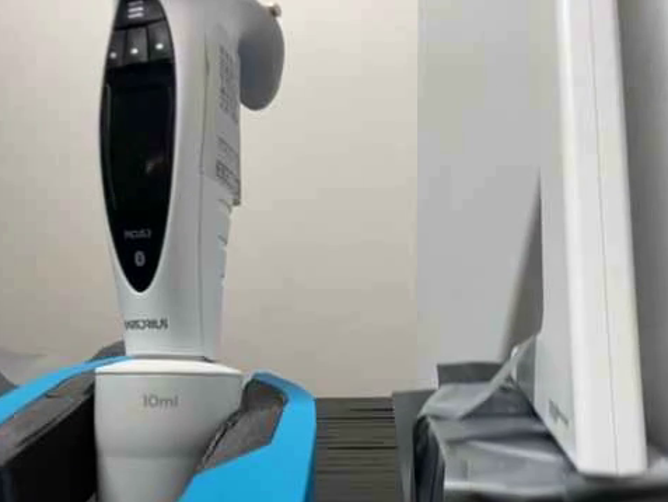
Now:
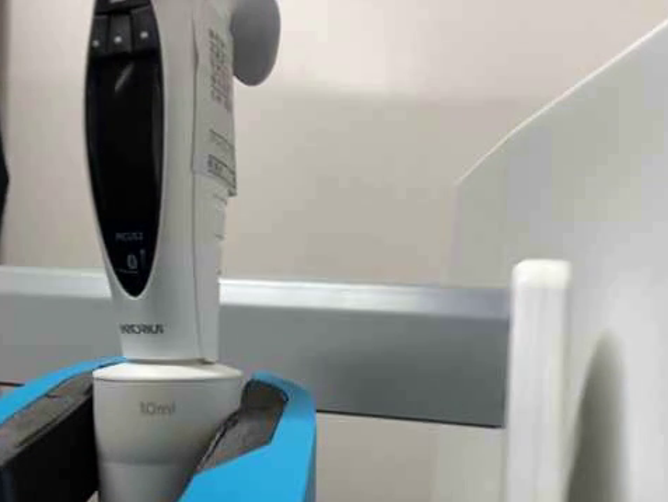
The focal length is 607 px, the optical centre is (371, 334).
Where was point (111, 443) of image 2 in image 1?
moved
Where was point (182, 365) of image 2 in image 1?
moved
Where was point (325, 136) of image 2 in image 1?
out of view
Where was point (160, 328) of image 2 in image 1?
moved
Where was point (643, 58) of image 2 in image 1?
out of view
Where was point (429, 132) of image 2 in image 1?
out of view
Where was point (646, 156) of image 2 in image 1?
out of view
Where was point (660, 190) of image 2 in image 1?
out of view
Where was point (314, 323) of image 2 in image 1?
out of view
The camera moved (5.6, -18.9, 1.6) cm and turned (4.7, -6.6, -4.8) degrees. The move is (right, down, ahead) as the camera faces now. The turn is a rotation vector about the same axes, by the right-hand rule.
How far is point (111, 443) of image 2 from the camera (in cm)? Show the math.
Match in image 1: it moved, so can't triangulate
Depth by eye ≈ 10.9 cm
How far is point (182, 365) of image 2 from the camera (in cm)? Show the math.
Match in image 1: it moved, so can't triangulate
Depth by eye ≈ 11.6 cm
